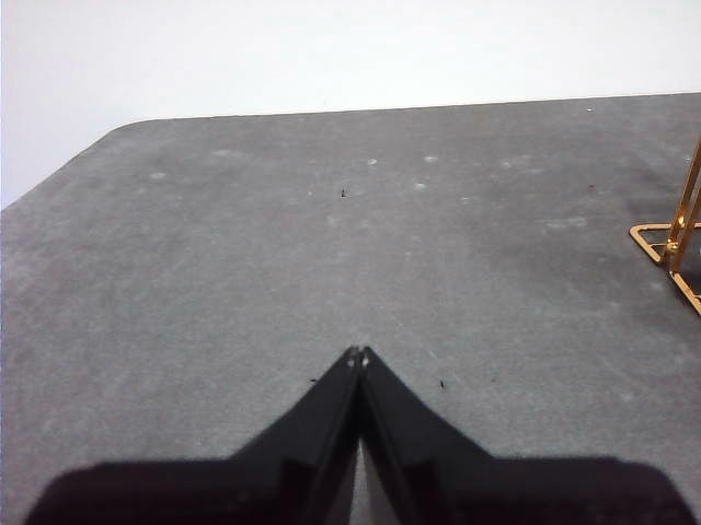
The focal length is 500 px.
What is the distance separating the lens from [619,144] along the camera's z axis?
21.48 inches

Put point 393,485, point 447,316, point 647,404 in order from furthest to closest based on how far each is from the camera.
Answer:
point 447,316 → point 647,404 → point 393,485

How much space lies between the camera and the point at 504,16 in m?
0.65

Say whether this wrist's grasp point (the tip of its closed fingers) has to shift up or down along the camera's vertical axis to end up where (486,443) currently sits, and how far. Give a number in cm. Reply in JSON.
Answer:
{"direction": "down", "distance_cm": 6.2}

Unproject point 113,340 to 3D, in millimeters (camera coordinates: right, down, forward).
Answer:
(-162, 51, 329)

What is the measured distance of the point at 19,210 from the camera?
50.8 centimetres

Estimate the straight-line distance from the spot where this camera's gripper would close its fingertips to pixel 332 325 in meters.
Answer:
0.20

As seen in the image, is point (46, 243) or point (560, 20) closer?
point (46, 243)

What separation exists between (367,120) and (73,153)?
0.45 meters

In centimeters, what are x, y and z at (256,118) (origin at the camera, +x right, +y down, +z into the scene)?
(-14.6, -20.8, 71.7)

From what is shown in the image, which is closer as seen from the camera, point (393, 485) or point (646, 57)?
point (393, 485)

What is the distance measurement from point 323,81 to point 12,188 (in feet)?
1.60

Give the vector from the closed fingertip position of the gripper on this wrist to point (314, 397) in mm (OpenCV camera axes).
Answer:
(-9, 0, -32)

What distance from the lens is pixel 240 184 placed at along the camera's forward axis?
525 millimetres

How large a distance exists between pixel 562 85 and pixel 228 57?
1.512ft

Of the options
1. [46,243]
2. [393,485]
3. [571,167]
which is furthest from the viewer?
[571,167]

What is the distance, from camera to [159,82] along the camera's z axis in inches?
27.41

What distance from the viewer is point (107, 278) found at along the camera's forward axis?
0.39 metres

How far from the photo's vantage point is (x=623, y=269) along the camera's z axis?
14.10 inches

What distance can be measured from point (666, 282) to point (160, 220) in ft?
1.38

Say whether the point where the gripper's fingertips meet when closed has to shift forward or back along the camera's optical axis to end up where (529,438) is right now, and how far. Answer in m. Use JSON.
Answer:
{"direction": "forward", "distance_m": 0.115}

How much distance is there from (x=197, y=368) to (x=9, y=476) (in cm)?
10.4

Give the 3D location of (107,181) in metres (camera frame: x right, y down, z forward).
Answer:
(-0.280, -0.092, 0.558)

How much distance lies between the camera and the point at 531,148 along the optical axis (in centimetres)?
55.6

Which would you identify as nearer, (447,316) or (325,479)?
(325,479)

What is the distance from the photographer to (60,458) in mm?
255

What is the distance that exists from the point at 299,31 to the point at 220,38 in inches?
4.18
